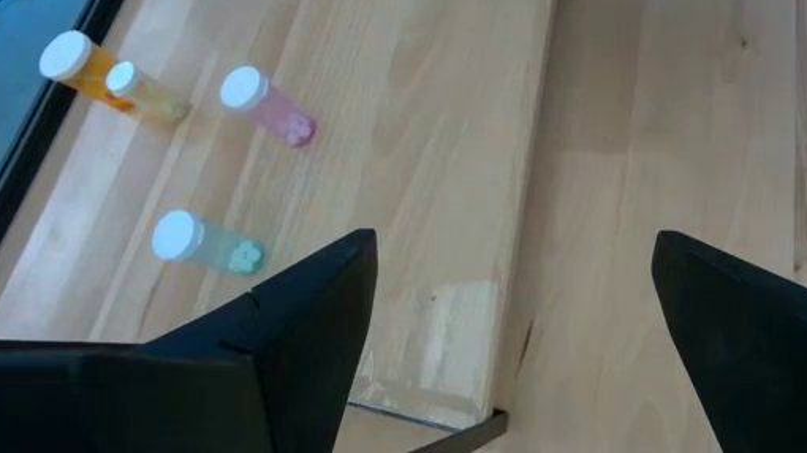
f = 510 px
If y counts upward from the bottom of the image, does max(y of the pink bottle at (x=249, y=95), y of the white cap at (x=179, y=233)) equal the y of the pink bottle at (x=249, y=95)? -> yes
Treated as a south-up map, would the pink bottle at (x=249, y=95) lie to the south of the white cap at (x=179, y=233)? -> yes
